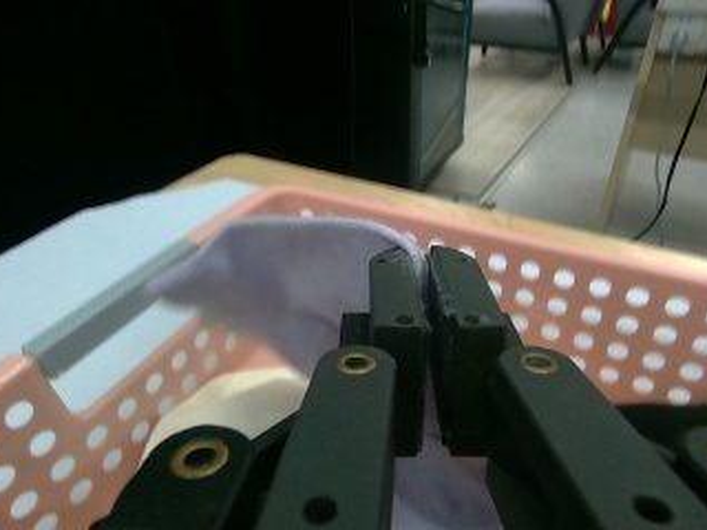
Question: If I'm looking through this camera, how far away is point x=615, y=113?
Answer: 2320 millimeters.

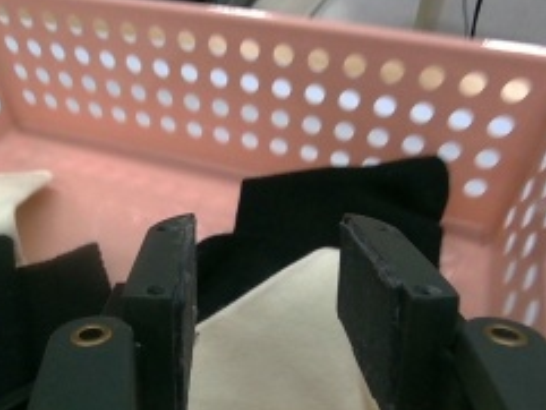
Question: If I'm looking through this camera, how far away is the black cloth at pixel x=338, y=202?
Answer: 198 millimeters.

